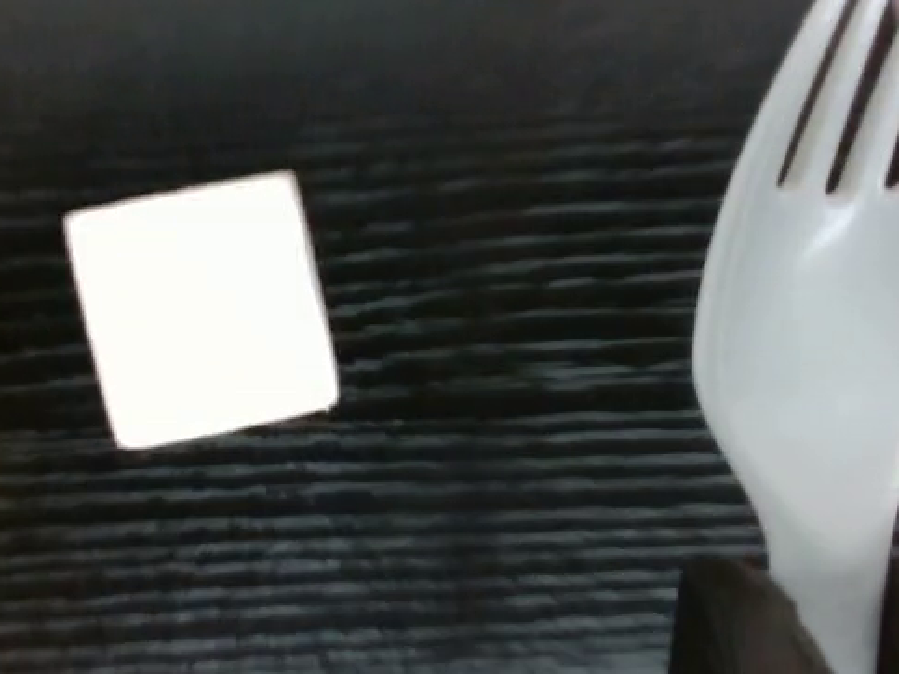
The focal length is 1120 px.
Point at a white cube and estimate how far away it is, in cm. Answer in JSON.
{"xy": [200, 310], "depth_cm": 17.6}
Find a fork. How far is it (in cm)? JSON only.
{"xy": [823, 332], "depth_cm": 12.1}
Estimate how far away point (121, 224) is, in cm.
17.4
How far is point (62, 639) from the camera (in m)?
0.21
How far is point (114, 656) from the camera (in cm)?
21.0
